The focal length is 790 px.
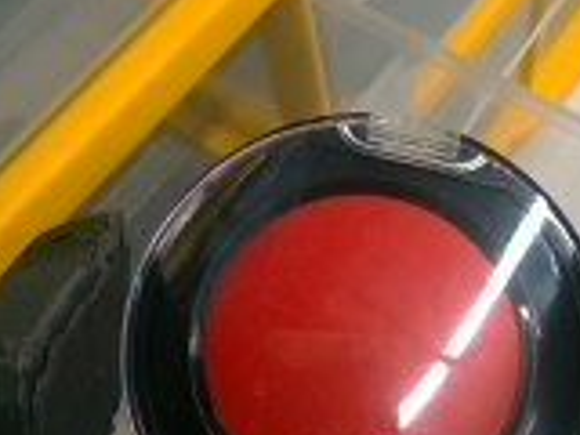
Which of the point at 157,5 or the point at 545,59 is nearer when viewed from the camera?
the point at 157,5

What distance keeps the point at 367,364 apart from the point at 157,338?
0.073 ft

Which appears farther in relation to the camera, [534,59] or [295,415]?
[534,59]

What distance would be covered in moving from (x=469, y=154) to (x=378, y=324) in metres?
0.022

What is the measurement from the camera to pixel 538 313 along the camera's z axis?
0.278ft

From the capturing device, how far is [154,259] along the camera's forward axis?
3.43 inches

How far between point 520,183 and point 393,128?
0.015m

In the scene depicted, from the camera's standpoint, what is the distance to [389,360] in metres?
0.082

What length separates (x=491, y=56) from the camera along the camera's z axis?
0.833ft

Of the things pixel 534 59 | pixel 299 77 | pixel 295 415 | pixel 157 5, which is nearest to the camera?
pixel 295 415

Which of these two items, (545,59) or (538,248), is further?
(545,59)

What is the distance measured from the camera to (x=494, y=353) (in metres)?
0.083

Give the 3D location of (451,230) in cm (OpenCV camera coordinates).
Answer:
(1.8, 0.1, 8.7)

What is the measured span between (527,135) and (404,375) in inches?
2.92

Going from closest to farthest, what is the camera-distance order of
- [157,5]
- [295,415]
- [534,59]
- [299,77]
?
1. [295,415]
2. [157,5]
3. [299,77]
4. [534,59]

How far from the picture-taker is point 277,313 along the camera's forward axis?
84 millimetres

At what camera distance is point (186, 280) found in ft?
0.283

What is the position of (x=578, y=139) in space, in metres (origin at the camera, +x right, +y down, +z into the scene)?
(0.050, -0.014, 0.137)

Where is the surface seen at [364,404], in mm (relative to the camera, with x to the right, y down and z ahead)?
(8, 19, 81)

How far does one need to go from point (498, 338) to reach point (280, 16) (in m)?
0.099

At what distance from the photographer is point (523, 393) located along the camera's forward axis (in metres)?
0.083

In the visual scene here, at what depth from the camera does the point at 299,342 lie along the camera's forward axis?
8.3cm

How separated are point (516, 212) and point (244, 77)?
0.101 meters
